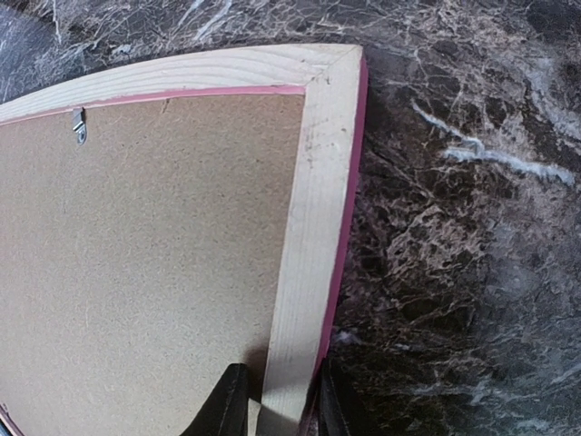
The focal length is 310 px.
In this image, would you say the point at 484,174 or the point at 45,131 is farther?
the point at 45,131

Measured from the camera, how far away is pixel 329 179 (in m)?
0.091

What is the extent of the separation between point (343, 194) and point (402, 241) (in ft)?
0.076

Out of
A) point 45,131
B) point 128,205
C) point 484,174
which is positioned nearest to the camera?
point 484,174

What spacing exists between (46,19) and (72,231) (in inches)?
7.91

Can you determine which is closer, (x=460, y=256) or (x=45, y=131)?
(x=460, y=256)

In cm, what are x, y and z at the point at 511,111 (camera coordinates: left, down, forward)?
(-7.2, -3.4, 7.6)

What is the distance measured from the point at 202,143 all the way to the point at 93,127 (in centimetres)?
7.1

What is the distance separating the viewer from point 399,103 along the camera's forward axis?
89mm

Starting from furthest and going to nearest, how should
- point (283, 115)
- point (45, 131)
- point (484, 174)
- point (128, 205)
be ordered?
point (45, 131) > point (128, 205) > point (283, 115) > point (484, 174)

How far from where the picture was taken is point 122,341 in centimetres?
12.3

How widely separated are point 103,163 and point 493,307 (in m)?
0.167

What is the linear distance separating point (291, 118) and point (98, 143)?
9.8cm

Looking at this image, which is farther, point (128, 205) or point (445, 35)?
point (128, 205)

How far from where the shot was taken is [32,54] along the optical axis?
177 mm

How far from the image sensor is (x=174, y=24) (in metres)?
0.120

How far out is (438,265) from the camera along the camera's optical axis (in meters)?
0.086

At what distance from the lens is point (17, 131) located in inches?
6.50

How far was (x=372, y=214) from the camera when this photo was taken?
0.093 meters

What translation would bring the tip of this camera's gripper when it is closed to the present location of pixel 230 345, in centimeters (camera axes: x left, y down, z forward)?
(1.9, -0.6, 1.3)

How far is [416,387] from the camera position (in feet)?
0.286

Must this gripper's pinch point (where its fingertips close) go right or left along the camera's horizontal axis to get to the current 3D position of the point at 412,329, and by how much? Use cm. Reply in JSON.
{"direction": "right", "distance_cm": 4.1}

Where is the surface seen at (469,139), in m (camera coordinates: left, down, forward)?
(-0.057, -0.024, 0.082)

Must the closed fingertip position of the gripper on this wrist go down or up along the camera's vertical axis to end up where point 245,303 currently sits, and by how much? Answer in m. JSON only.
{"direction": "up", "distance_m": 0.023}

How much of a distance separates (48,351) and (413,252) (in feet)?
0.698

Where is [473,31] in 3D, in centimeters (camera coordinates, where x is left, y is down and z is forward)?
(-6.5, -6.3, 7.8)

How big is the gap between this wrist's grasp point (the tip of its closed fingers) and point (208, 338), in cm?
3.3
